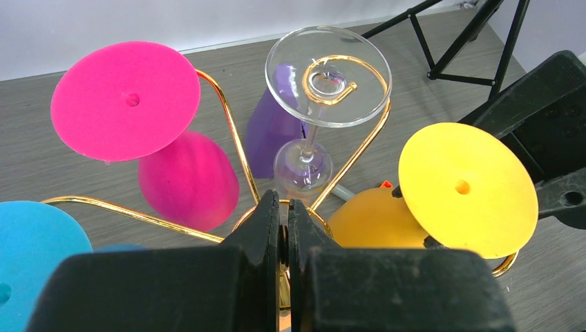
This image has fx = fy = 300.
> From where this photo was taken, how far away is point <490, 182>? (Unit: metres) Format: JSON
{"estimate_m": 0.158}
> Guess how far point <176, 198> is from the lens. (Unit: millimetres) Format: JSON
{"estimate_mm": 226}
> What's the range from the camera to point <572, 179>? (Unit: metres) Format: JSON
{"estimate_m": 0.166}
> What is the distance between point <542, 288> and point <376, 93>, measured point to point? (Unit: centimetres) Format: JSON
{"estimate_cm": 55.2}
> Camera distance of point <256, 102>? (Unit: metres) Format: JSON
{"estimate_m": 0.573}
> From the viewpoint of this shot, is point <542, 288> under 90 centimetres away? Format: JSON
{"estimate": true}
